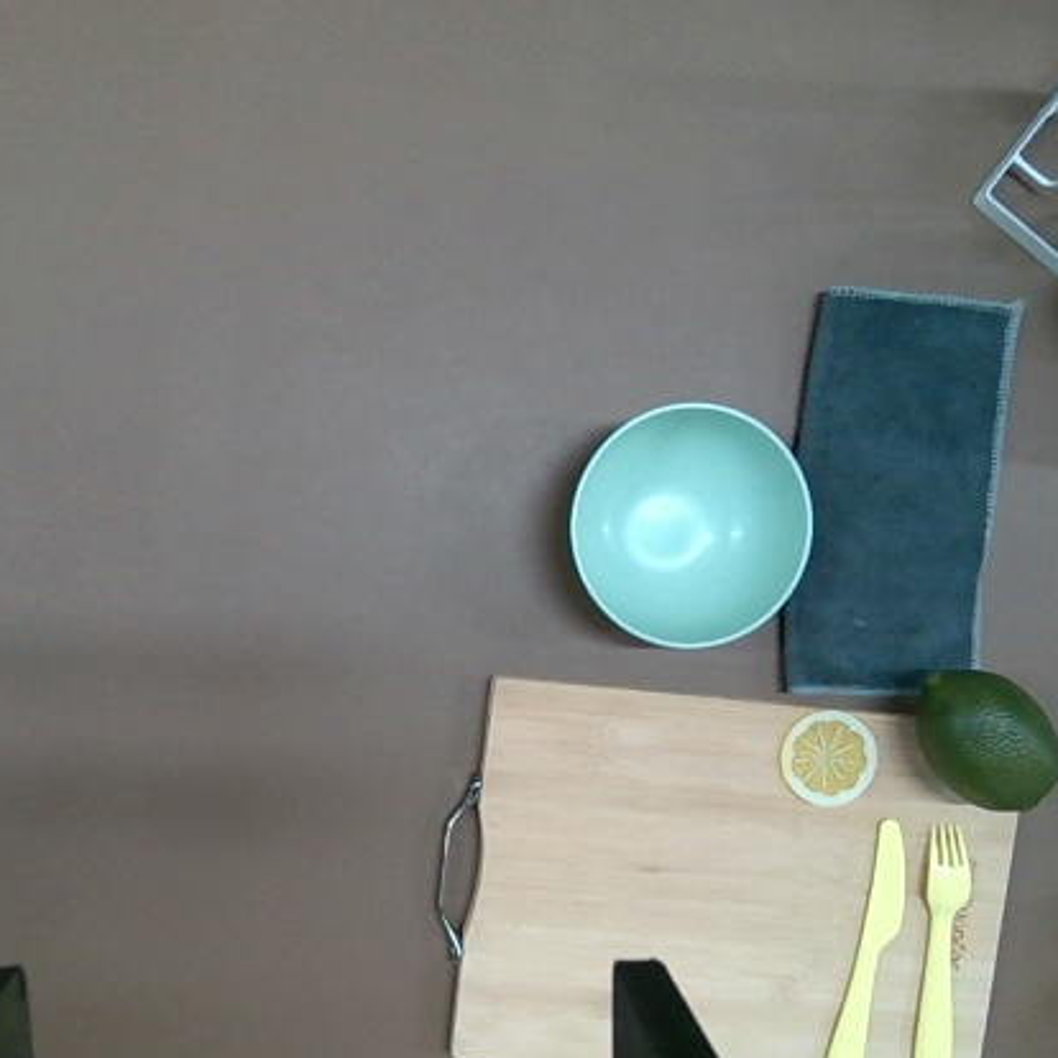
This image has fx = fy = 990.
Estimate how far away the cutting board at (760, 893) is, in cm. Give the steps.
True span: about 31.9 cm
Edge pixels: (482, 868), (999, 915)
Span in the image = sqrt((999 - 482)^2 + (915 - 868)^2) = 519 px
Depth = focal length * true span / span in the image = 990 * 31.9 / 519 = 60.8 cm
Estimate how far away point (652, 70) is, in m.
0.562
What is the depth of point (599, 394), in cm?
57.6
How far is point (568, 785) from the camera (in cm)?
58.5
